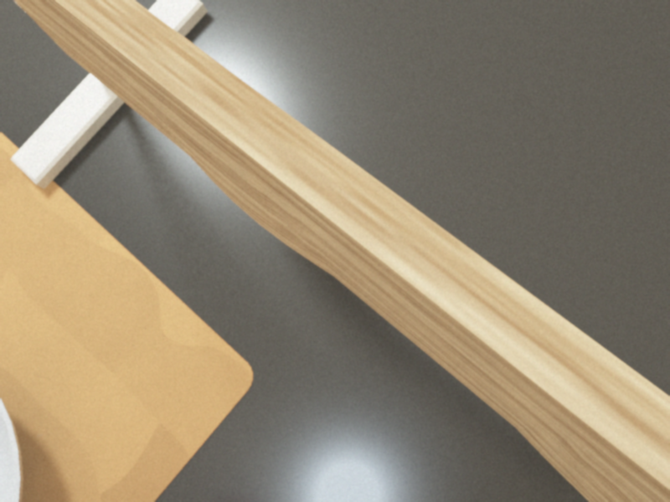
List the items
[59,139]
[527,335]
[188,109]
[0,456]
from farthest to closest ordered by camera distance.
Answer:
[59,139]
[0,456]
[188,109]
[527,335]

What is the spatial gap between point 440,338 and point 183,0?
0.360 metres

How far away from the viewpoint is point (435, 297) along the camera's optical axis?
108 mm

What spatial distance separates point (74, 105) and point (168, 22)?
8.2 cm

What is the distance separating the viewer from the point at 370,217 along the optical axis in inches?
4.45

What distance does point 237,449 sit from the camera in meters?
0.346

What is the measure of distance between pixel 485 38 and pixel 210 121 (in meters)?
0.298

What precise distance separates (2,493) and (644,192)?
1.273 ft

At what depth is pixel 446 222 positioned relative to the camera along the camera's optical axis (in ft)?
1.170

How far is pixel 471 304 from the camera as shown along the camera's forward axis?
10.5cm

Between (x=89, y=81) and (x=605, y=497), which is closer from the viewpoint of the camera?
(x=605, y=497)

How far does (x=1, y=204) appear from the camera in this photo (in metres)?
0.426

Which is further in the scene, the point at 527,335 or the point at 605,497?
the point at 605,497

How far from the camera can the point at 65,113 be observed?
0.421 m

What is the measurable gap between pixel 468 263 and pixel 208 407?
27.8cm

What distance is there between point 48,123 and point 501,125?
0.288 metres

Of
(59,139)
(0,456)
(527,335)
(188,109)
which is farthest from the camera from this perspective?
(59,139)

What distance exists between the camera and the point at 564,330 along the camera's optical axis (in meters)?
0.102

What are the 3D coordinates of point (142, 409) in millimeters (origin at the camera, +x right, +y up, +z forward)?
(-109, -90, 364)

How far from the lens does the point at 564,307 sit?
0.330 m

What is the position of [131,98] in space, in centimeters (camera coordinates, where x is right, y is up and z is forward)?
(-6.8, 5.1, 21.5)

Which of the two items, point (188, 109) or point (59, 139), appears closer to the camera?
point (188, 109)

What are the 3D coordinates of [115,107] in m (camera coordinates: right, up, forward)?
(-0.144, 0.094, 0.423)
